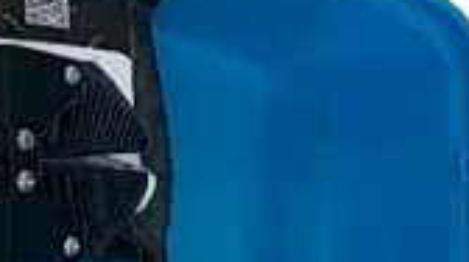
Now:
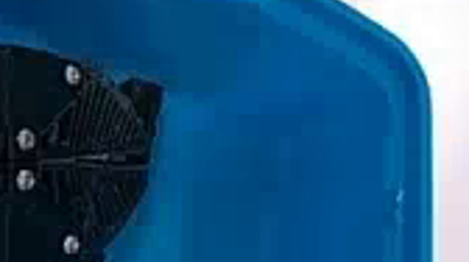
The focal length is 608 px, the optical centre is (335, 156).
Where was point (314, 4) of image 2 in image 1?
out of view
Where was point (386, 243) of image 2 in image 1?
[452, 199]
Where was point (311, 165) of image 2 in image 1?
[371, 126]
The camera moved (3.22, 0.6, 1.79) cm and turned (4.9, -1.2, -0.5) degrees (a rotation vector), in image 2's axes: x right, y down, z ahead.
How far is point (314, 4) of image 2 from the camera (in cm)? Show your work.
In image 1: out of view, so can't triangulate
Estimated depth ≈ 22.4 cm
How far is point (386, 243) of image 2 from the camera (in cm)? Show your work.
In image 1: (452, 199)
Lens distortion: small
Corrected for the turn = (452, 199) rotated by (-4.9, 1.2, 0.5) degrees = (466, 253)
Disparity in x = 466 - 386 = 80 px
Pixels from centre = 466 - 335 = 131 px
Depth = (focal length · move right - pixels from centre · move ahead) / disparity = (608 · 3.22 - 131 · 1.79) / 80 = (1957.76 - 234.49) / 80 = 1723.27 / 80 = 21.5 cm
